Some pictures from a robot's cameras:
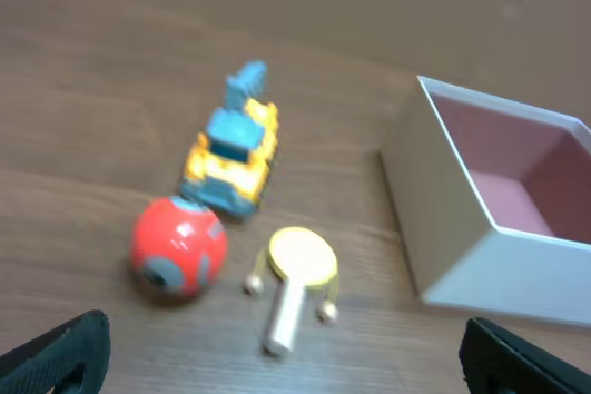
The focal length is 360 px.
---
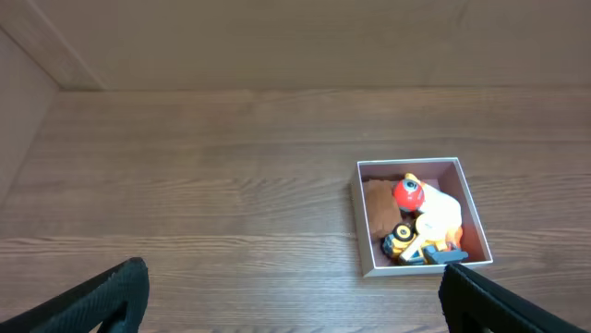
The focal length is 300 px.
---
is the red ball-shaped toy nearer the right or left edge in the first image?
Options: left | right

left

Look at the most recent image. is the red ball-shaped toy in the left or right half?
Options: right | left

right

